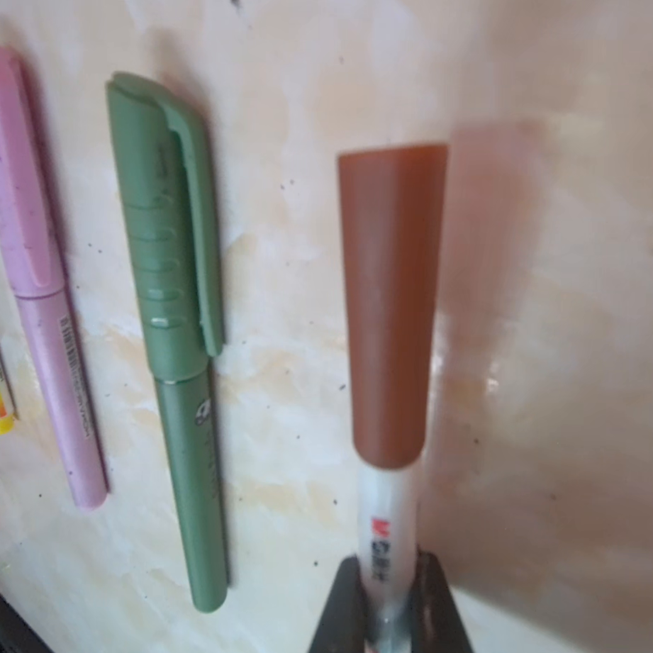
Getting the pink pen at <30, 257> to the dark green pen at <178, 315> means moving it which way on screen, right or left?
(a) right
(b) left
=> (a) right
Is the dark green pen at <178, 315> too wide to grasp if the fingers open to 3.9 cm?
(a) Yes
(b) No
=> (b) No
